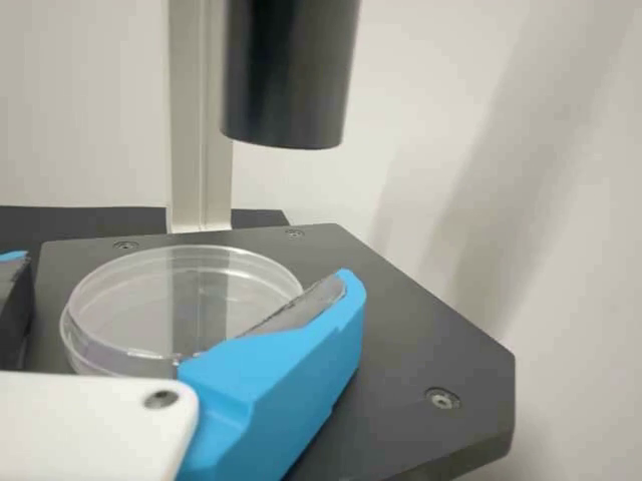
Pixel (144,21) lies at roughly 67.8 centimetres from the camera.
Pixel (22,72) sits 66.5 centimetres from the camera.
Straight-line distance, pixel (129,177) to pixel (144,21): 24.4 centimetres.
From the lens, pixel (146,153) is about 77.2 centimetres away.
